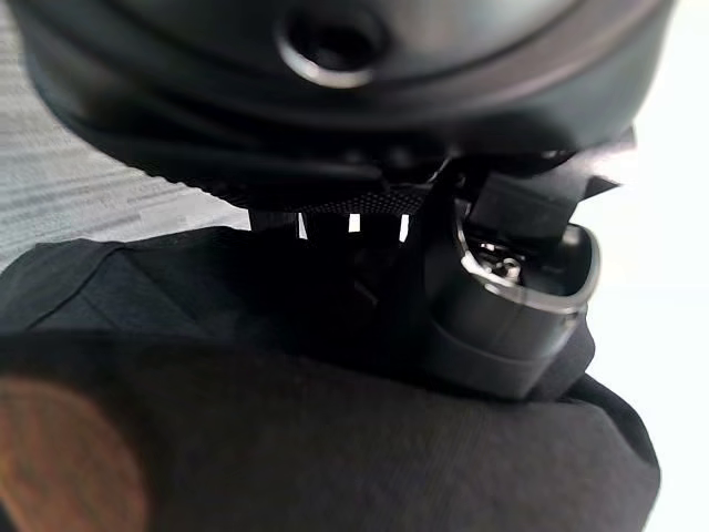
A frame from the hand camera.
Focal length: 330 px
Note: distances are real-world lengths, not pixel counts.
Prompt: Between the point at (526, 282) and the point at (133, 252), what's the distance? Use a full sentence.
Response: The distance from the point at (526, 282) to the point at (133, 252) is 99 mm.

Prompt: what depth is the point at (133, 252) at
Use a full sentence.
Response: In this image, the depth of the point at (133, 252) is roughly 91 mm.

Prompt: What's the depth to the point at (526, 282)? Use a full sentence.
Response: The distance between the lens and the point at (526, 282) is 69 mm.

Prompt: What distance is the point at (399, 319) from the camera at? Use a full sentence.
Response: As far as I can tell, the point at (399, 319) is 70 mm from the camera.

